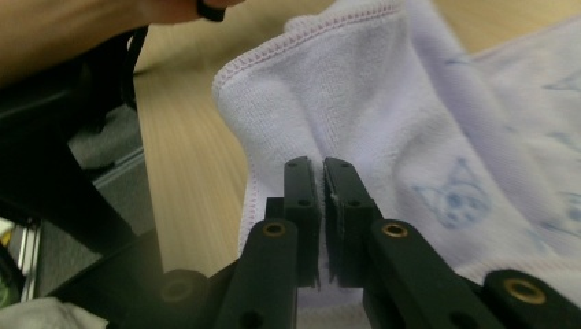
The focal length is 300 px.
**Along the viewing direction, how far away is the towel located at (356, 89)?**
Roughly 14.3 cm

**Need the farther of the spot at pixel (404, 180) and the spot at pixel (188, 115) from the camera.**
The spot at pixel (188, 115)

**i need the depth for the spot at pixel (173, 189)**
Roughly 21.0 cm

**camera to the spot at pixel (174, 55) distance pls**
Roughly 32.1 cm

